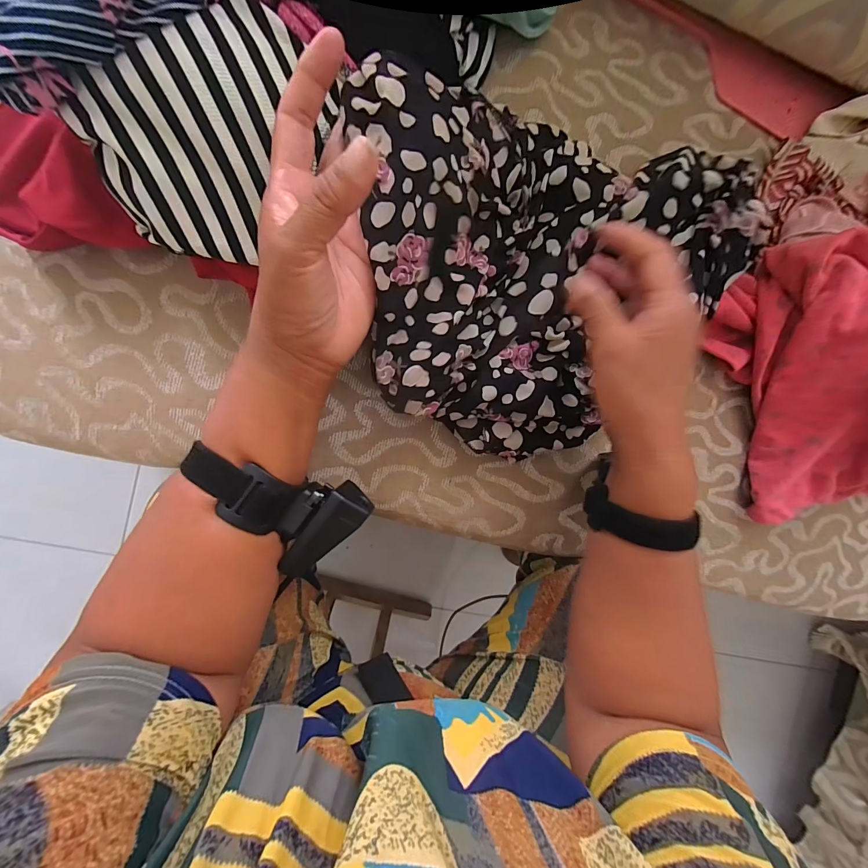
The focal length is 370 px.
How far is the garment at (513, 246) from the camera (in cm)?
26.9
